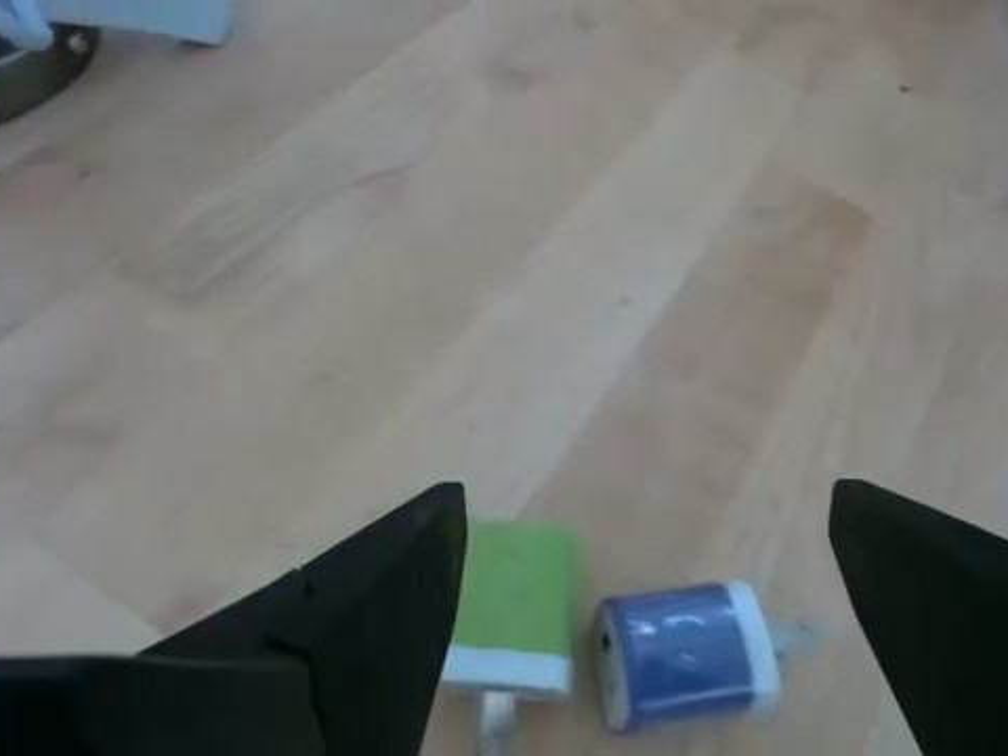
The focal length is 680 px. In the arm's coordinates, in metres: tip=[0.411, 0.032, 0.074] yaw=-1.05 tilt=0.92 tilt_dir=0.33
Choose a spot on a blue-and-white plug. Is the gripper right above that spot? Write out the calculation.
Blue-and-white plug: at (687, 652)
Where the gripper would land: (581, 580)
Error right in the image ≈ 0.022 m
Error up in the image ≈ -0.014 m
Image right, in the arm's axes = (cos(yaw), sin(yaw)) = (cos(-1.05), sin(-1.05)) = (0.498, -0.867)
Image up, in the arm's axes = (-sin(yaw), cos(yaw)) = (0.867, 0.498)
Move = error right * image right + error up * image up = 0.022 * (0.498, -0.867) + (-0.014) * (0.867, 0.498) = (-0.001, -0.026) m
Target = tip + move = (0.411, 0.032) + (-0.001, -0.026) = (0.410, 0.006) m
Distance to move = sqrt((-0.001)^2 + (-0.026)^2) = 0.026 m
Lined up (within 0.02 m)? 0.026 >= 0.02, so no
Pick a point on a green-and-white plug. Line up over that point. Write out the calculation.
Green-and-white plug: at (515, 610)
Where the gripper would land: (581, 580)
Error right in the image ≈ -0.014 m
Error up in the image ≈ -0.007 m
Image right, in the arm's axes = (cos(yaw), sin(yaw)) = (cos(-1.05), sin(-1.05)) = (0.498, -0.867)
Image up, in the arm's axes = (-sin(yaw), cos(yaw)) = (0.867, 0.498)
Move = error right * image right + error up * image up = -0.014 * (0.498, -0.867) + (-0.007) * (0.867, 0.498) = (-0.013, 0.009) m
Target = tip + move = (0.411, 0.032) + (-0.013, 0.009) = (0.398, 0.041) m
Distance to move = sqrt((-0.013)^2 + 0.009^2) = 0.016 m
Lined up already (within 0.02 m)? 0.016 < 0.02, so yes
